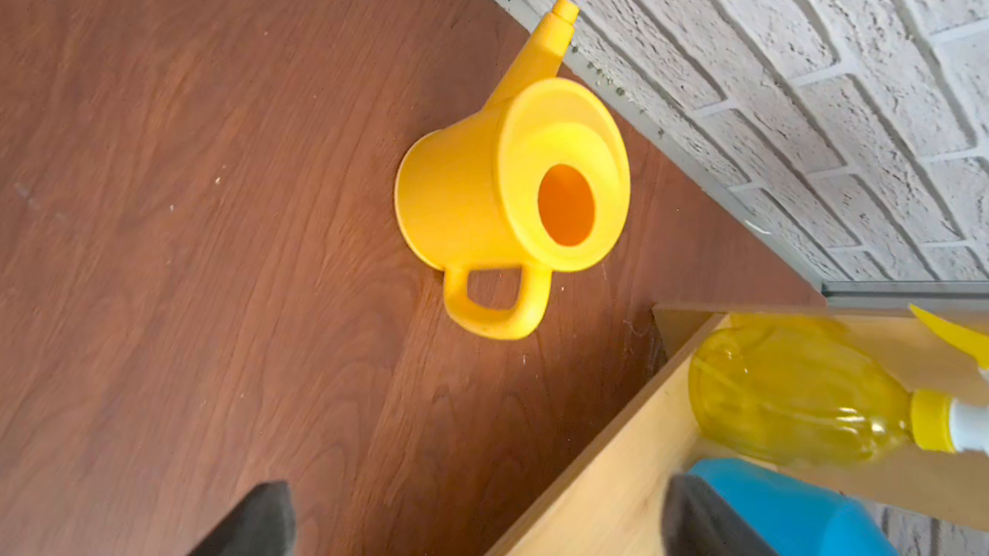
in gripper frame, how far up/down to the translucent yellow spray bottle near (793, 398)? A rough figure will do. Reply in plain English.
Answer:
In the gripper frame, the vertical correction needed to align with the translucent yellow spray bottle near (793, 398) is 16 cm down.
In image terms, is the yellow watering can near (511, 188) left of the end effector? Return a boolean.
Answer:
false
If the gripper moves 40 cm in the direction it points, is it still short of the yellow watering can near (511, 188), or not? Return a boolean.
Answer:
false
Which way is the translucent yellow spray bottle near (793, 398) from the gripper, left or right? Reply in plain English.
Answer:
Compared with the jaws, the translucent yellow spray bottle near (793, 398) is off to the right.
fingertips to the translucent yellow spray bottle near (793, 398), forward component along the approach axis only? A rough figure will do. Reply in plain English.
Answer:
In the gripper's forward direction, the gap from the tips to the translucent yellow spray bottle near (793, 398) measures 17 cm.
